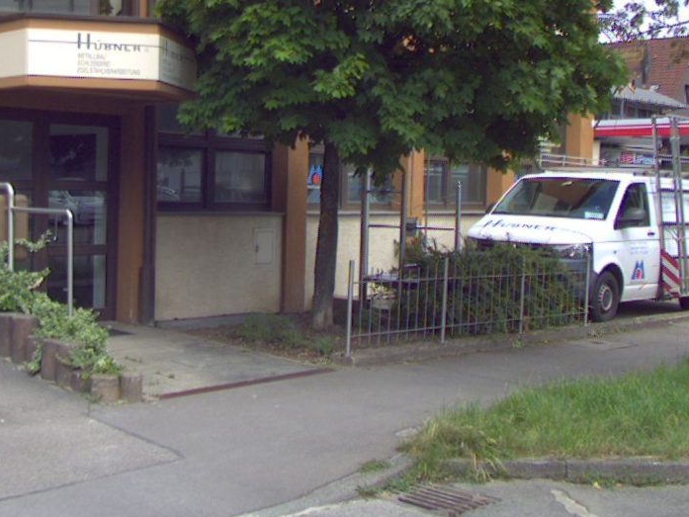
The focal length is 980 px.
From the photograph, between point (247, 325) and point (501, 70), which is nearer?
point (501, 70)

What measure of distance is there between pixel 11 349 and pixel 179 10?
134 inches

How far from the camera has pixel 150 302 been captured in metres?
10.3

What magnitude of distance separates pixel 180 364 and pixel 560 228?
21.4 feet

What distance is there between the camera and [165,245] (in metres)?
10.7

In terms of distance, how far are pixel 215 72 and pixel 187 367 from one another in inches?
100

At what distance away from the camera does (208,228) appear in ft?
36.7

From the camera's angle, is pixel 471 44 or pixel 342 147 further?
pixel 471 44

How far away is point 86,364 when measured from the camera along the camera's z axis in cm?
693

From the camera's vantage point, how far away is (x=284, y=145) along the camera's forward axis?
12.2m

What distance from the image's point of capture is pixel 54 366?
7.03 m

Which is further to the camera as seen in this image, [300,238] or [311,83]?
[300,238]

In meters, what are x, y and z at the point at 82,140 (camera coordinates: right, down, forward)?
(-3.02, -1.31, 11.04)

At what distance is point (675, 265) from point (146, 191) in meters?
7.75

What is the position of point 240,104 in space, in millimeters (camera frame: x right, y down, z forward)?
(-901, -1287, 8491)

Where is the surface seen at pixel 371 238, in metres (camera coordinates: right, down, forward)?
(0.32, -0.25, 13.54)

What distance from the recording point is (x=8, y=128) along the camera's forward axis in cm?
1127

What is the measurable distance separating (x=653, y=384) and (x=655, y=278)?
727 centimetres

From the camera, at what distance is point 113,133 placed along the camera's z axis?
1022 cm

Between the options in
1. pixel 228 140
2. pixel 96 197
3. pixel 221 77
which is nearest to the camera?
pixel 221 77

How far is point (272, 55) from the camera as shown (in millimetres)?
7781

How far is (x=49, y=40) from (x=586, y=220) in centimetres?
768

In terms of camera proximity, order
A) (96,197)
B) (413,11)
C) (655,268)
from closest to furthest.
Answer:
(413,11)
(96,197)
(655,268)
